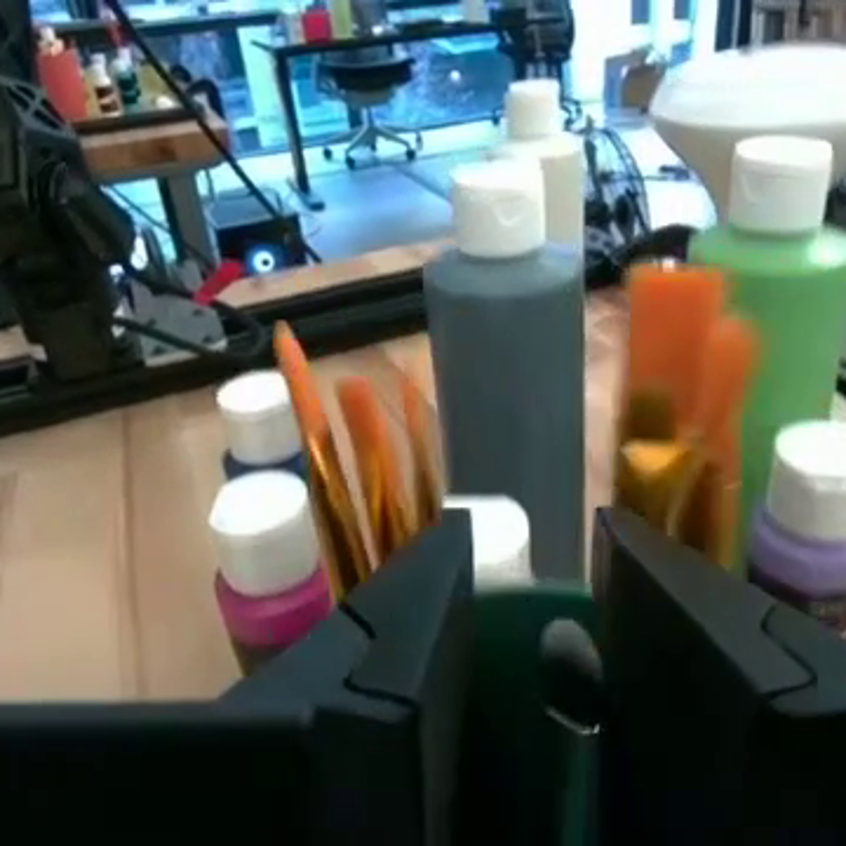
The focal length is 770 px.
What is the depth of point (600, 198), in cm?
239.5
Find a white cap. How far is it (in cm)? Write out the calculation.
Location: (262, 527)
Edges: (250, 473), (277, 592)
Span in the image = √((277 − 250)² + (592 − 473)²) = 122 px
Actual span ≈ 3.2 cm
Distance from the camera = focal length × actual span ÷ span in the image = 770 × 3.2 ÷ 122 = 20.2 cm
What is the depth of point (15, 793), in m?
0.034
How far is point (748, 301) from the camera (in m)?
0.221
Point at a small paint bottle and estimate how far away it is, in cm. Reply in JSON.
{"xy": [811, 544], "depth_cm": 20.0}
